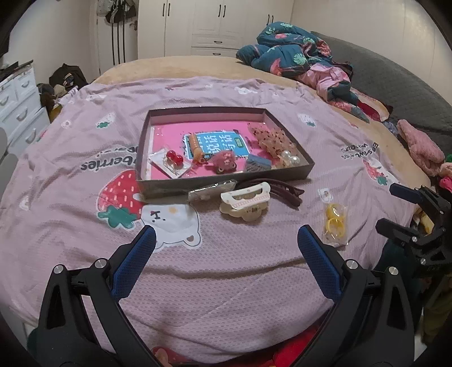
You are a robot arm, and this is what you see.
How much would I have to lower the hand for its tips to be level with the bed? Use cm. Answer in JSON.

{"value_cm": 8}

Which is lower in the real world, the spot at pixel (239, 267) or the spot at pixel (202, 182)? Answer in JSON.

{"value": "spot at pixel (239, 267)"}

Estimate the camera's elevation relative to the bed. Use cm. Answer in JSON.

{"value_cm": 20}

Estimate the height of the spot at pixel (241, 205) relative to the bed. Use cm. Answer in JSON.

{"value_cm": 2}

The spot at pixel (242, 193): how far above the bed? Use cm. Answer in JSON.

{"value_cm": 2}

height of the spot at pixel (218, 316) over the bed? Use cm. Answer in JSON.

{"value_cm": 0}

